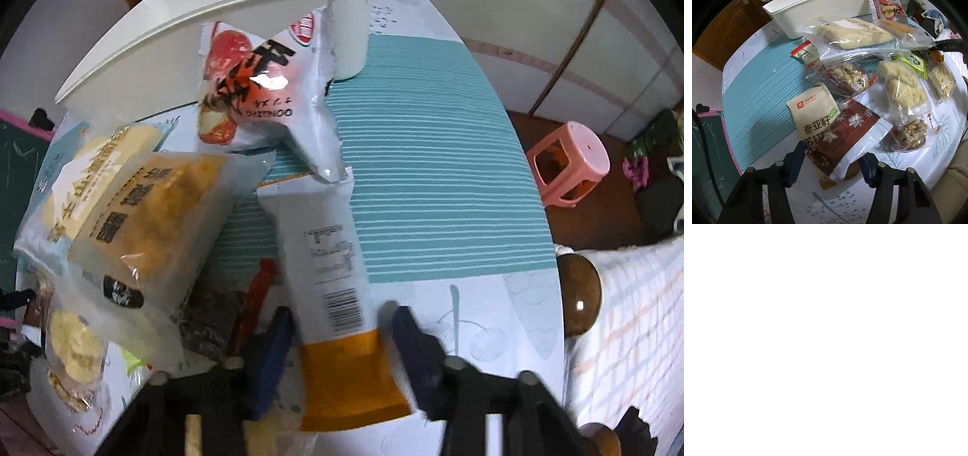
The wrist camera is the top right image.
The surface at [896, 161] sits 11.4cm from the camera.
The distance between the lens and the dark red snowflake packet at [840, 135] is 9.5cm.
The distance between the camera and the surface at [775, 95] comes out to 15.4cm.
The distance between the lens and the tan packet at [812, 110] is 12.6cm.
Seen from the camera, the surface at [904, 68] lies at a depth of 10.5cm.
